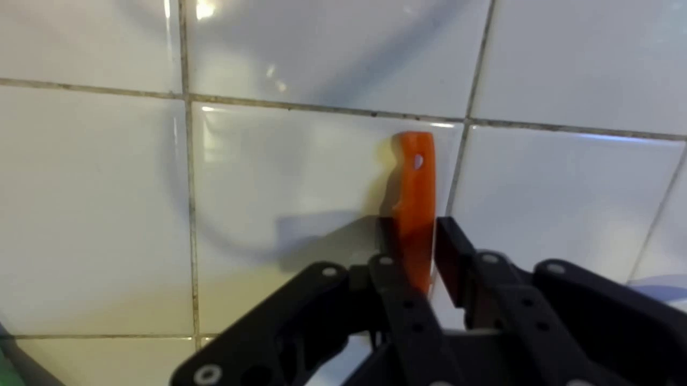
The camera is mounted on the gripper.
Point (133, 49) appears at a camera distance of 14 centimeters.
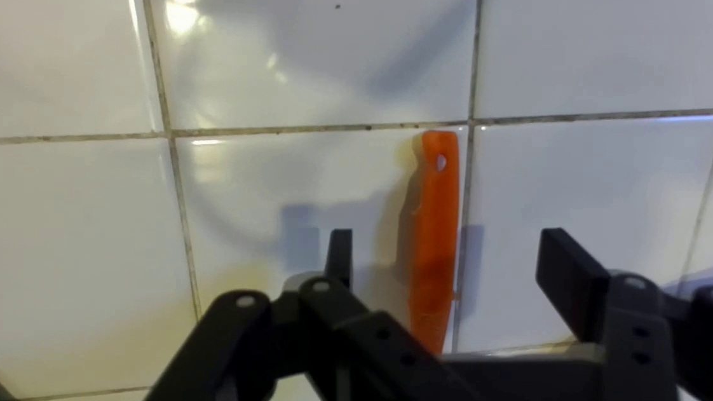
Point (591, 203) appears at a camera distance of 20 centimeters.
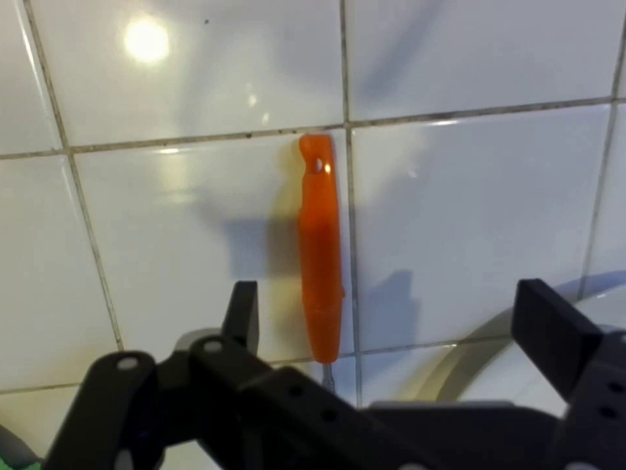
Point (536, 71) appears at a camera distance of 19 centimeters.
